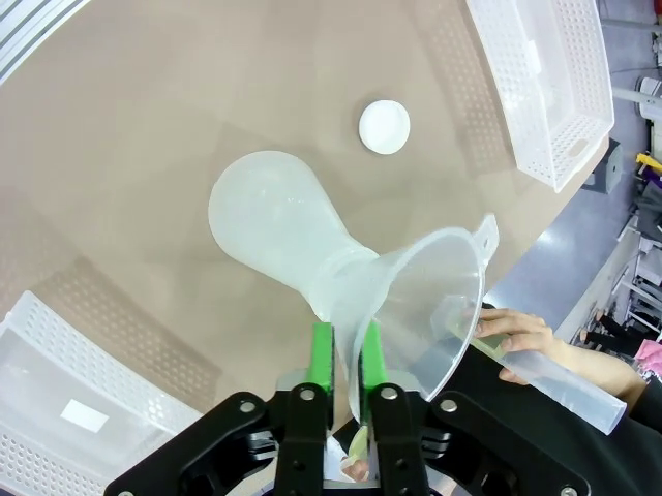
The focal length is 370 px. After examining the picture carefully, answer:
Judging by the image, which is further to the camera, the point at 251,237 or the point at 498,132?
the point at 498,132

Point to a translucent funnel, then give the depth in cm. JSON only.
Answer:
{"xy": [434, 300], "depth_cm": 18.1}

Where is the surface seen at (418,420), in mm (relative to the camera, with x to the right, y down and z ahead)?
(24, 47, 97)

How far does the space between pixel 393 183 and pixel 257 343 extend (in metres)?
0.228

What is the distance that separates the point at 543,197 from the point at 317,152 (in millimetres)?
415

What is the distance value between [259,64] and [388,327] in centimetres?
23.5

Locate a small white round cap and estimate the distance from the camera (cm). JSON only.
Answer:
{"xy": [383, 126], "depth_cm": 35.4}

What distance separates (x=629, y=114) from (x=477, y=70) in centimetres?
332.0

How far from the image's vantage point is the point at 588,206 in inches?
99.58

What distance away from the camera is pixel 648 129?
9.121 feet

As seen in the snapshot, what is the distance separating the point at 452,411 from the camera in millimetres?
93

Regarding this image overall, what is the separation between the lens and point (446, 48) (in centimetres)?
35.6

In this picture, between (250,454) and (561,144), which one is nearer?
(250,454)

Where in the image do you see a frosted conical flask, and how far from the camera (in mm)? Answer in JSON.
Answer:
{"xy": [271, 216], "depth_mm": 248}

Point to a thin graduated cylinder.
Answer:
(564, 388)

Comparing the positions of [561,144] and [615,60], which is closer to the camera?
[561,144]

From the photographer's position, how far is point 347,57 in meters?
0.314

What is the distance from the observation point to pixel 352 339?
0.429ft

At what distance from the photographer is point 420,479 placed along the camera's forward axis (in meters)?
0.068

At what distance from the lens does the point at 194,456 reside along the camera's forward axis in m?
0.077

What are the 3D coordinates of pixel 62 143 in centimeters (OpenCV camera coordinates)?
(-21.3, -8.6, 23.0)
